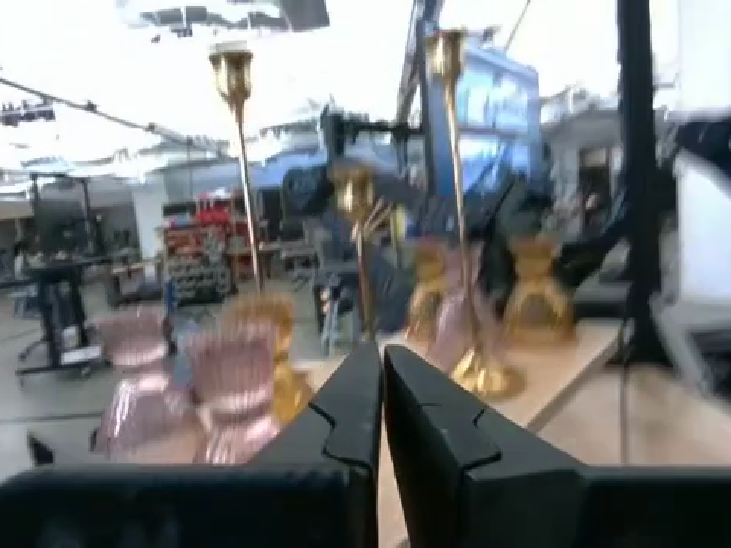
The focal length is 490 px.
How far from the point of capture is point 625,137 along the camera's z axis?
72.6cm

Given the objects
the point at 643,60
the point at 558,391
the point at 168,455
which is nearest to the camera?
the point at 168,455

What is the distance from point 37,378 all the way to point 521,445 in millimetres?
3851

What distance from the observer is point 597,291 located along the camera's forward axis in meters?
0.811

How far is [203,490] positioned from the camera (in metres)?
0.035

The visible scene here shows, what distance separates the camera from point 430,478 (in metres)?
0.072

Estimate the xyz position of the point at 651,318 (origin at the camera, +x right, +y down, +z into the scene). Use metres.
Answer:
(0.422, 0.067, 0.752)

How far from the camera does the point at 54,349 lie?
335.1 centimetres

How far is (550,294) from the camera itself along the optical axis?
0.451 meters

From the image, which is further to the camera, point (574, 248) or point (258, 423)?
point (574, 248)

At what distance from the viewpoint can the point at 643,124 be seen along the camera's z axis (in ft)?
2.344

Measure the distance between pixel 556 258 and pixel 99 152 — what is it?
4.397m

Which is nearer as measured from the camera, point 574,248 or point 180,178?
point 574,248

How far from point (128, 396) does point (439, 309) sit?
0.899 feet

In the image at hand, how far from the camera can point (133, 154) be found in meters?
4.041

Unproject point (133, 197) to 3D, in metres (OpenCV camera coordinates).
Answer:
(-1.991, -0.657, 4.096)

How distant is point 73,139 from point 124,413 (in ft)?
14.729
